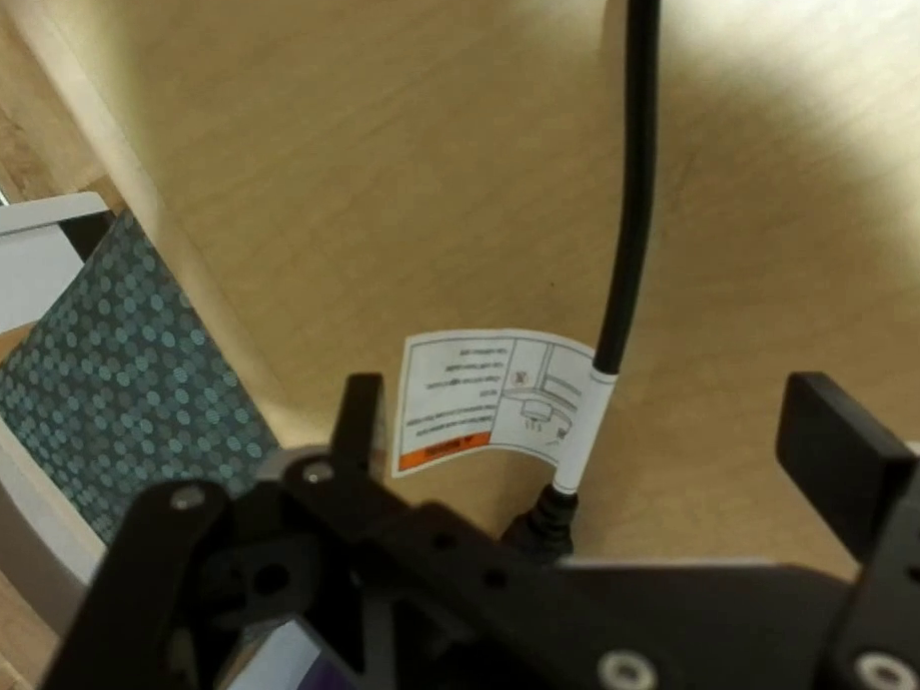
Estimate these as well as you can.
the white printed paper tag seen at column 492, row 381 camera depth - 24.2 cm
